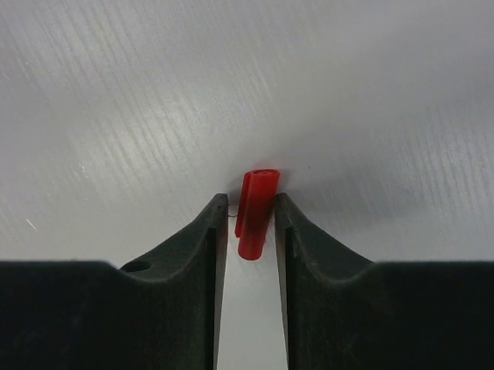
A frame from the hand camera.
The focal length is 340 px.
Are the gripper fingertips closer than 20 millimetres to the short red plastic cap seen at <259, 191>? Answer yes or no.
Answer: yes
